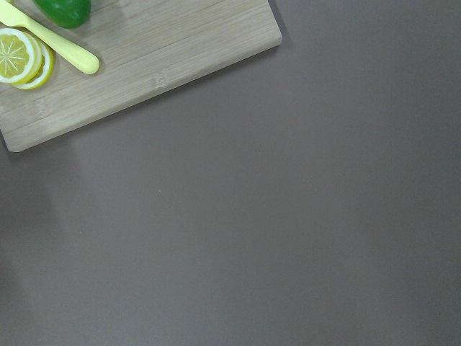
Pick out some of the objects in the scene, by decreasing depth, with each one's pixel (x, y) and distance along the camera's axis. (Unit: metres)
wooden cutting board: [145, 49], 0.369 m
lemon slice: [44, 73], 0.363 m
yellow knife: [83, 60], 0.361 m
lemon slice: [39, 58], 0.358 m
lemon slice: [19, 55], 0.355 m

